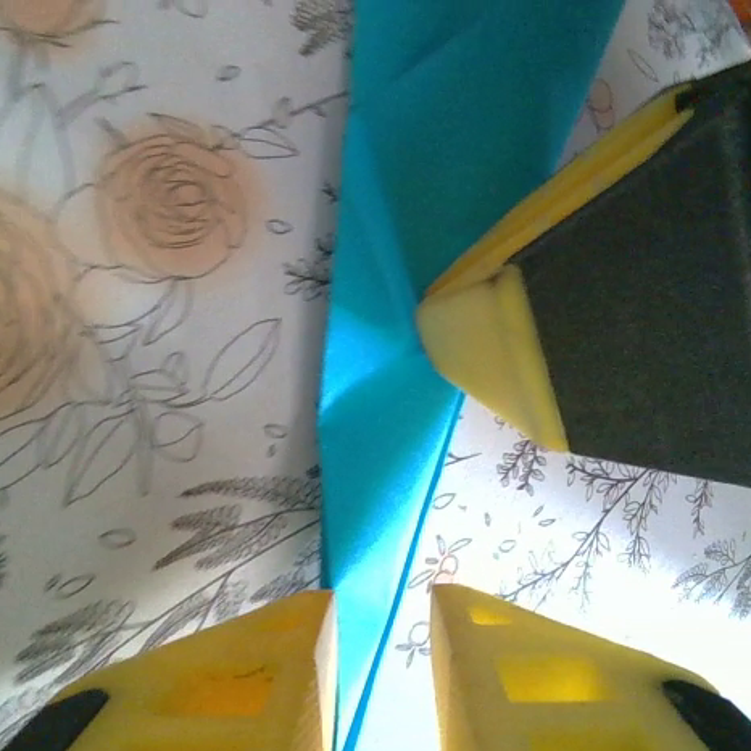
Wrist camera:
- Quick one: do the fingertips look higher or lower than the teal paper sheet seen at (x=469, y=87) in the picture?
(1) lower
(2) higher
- 1
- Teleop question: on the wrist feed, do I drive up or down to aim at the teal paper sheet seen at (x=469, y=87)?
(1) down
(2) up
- 2
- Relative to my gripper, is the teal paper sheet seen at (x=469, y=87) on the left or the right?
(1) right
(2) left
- 1
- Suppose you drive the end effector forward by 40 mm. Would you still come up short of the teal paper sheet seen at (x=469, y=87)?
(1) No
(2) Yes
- 2
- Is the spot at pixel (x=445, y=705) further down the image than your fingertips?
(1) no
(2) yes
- 2
